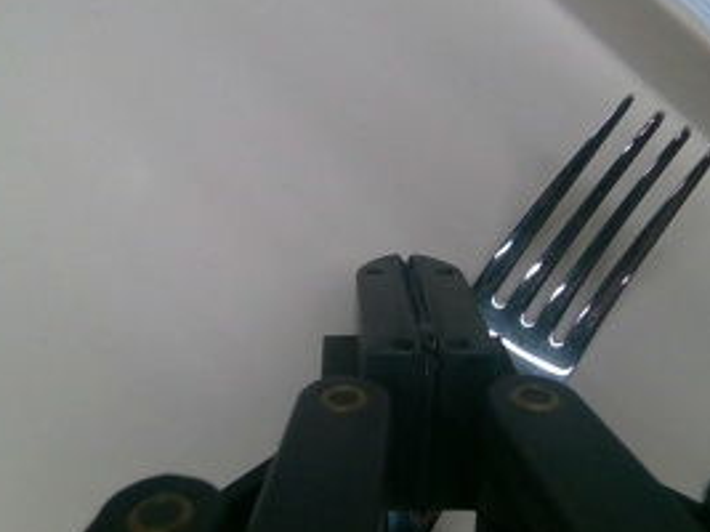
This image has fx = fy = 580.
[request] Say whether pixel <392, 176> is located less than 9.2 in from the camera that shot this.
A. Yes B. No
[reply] A.
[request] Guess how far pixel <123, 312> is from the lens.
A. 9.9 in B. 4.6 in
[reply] B.
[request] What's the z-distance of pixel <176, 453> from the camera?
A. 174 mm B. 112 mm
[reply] B.
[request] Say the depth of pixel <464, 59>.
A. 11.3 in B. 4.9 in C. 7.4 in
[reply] B.
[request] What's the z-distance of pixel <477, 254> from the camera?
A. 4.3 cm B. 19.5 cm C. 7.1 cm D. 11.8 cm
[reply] D.
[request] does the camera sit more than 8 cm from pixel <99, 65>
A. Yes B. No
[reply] A.
